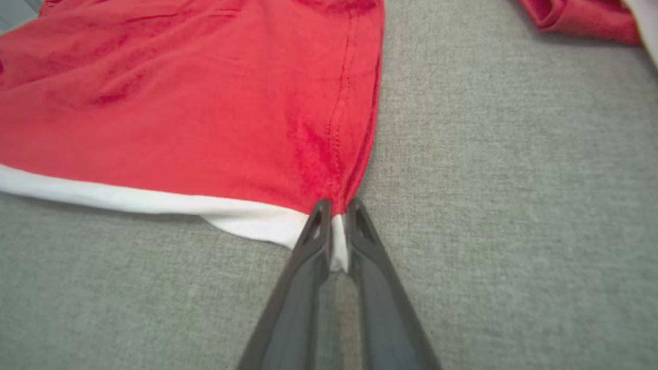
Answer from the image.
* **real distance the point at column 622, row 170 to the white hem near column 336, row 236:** 9.3 centimetres
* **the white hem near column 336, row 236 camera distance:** 8.6 centimetres
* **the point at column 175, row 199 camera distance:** 10.5 centimetres
